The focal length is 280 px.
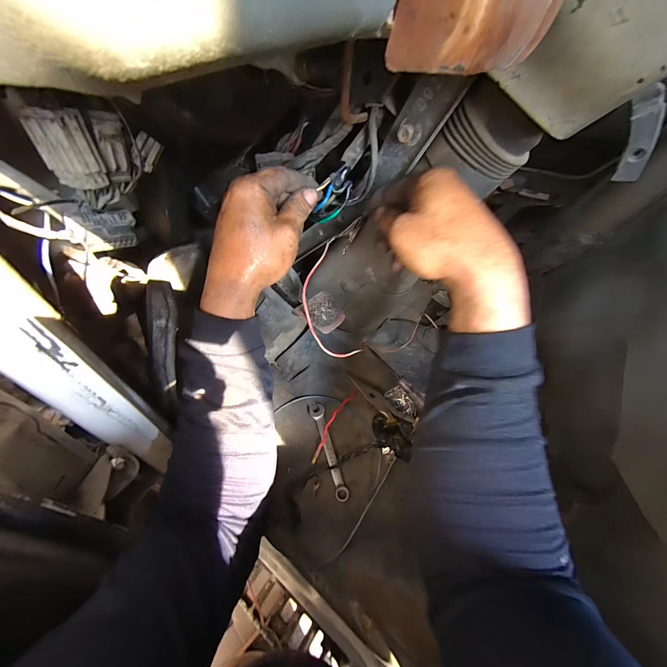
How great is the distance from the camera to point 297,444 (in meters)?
0.39

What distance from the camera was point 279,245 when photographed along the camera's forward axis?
24.3cm

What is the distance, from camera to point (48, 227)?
0.22 metres

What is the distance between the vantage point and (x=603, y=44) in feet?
0.47

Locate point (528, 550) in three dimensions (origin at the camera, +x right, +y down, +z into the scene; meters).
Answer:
(0.131, 0.145, 0.189)

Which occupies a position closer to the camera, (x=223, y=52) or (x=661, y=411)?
(x=223, y=52)

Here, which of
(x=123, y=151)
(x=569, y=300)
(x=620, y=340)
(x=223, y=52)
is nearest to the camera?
(x=223, y=52)

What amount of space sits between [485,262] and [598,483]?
27.0 cm

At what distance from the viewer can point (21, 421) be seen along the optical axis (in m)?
0.25

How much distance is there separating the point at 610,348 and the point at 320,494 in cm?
40.0

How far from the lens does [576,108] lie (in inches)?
6.60

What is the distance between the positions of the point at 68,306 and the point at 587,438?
610 millimetres

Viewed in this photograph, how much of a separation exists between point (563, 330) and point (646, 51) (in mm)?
357

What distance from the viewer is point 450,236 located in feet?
0.65

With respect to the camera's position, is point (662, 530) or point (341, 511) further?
point (341, 511)

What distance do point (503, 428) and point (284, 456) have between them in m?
0.27

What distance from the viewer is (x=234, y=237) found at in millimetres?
233

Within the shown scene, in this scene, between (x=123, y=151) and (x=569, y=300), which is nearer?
(x=123, y=151)

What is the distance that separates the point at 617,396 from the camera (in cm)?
31.6

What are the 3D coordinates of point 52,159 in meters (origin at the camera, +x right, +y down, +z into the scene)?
(-0.193, -0.120, 0.194)

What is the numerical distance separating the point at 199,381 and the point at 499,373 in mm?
242

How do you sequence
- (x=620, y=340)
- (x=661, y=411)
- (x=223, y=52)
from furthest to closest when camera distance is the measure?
1. (x=620, y=340)
2. (x=661, y=411)
3. (x=223, y=52)

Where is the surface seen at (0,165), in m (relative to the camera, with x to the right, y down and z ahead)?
(-0.204, -0.103, 0.174)
